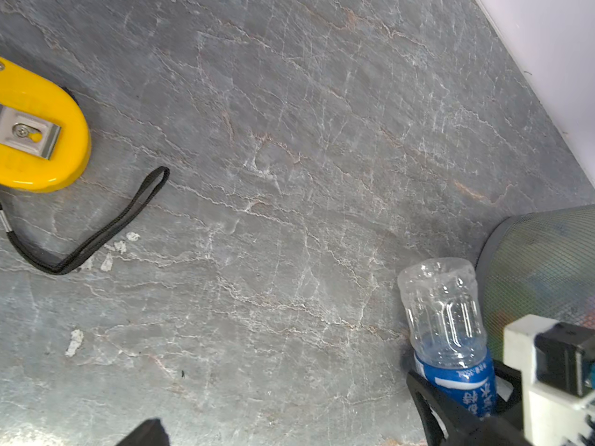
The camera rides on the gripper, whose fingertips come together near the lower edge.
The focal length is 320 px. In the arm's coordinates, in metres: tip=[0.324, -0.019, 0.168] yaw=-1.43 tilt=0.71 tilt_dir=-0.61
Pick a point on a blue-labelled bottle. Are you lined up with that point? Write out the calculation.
Blue-labelled bottle: pixel (442, 313)
Where the gripper would land if it went straight down: (207, 340)
Error right in the image ≈ 0.167 m
Error up in the image ≈ 0.016 m
Image right, in the arm's axes = (cos(yaw), sin(yaw)) = (cos(-1.43), sin(-1.43)) = (0.140, -0.990)
Image up, in the arm's axes = (-sin(yaw), cos(yaw)) = (0.990, 0.140)
Move = error right × image right + error up × image up = 0.167 × (0.140, -0.990) + 0.016 × (0.990, 0.140) = (0.039, -0.163) m
New position = tip + move = (0.324, -0.019) + (0.039, -0.163) = (0.363, -0.182) m
Distance to move = √(0.039² + (-0.163)²) = 0.168 m
Lined up (within 0.02 m)? 0.168 ≥ 0.02, so no
